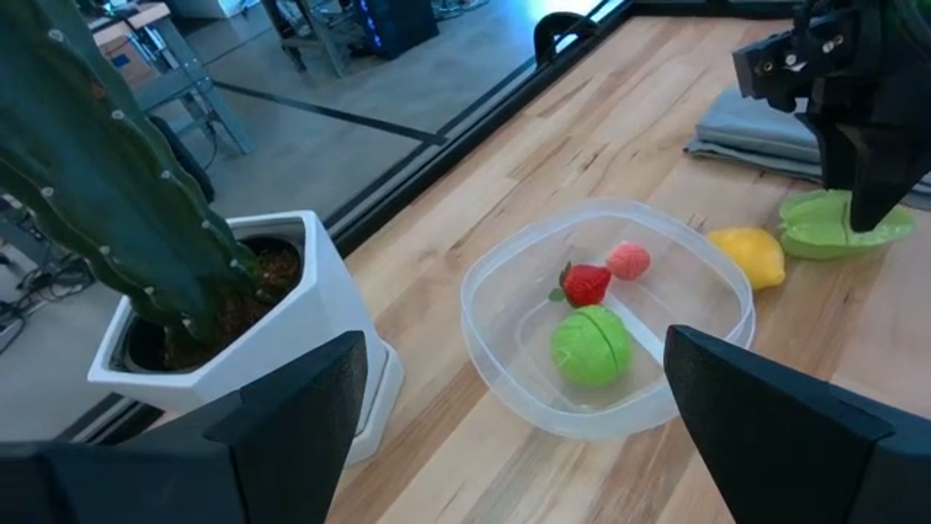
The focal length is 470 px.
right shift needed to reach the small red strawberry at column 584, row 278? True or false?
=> True.
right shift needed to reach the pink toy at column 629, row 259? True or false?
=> True.
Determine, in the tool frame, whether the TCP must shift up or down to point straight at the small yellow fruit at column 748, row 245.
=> To aim directly at the small yellow fruit at column 748, row 245, the end effector must shift, in its own frame, down.
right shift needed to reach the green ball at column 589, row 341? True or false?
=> True.
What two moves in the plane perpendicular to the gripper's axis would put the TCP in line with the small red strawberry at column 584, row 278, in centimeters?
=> Shift 7.3 centimeters to the right and 7.1 centimeters down.
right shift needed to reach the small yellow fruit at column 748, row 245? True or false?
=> True.
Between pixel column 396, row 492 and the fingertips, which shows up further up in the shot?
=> In the shot, the fingertips appear further up.
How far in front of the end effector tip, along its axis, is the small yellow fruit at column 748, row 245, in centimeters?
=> Estimated 21.6 centimeters.
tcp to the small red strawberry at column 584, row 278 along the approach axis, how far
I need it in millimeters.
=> 226 millimeters or so.
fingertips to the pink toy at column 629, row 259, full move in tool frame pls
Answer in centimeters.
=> In the gripper's own frame, the offset from the fingertips to the pink toy at column 629, row 259 is 11.1 centimeters to the right, 6.3 centimeters down and 24.4 centimeters forward.
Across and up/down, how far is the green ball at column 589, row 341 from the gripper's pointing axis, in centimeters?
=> To line the gripper up with the green ball at column 589, row 341 in its own frame, it should move 6.4 centimeters to the right and 8.8 centimeters down.
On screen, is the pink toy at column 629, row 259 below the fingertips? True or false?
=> False.
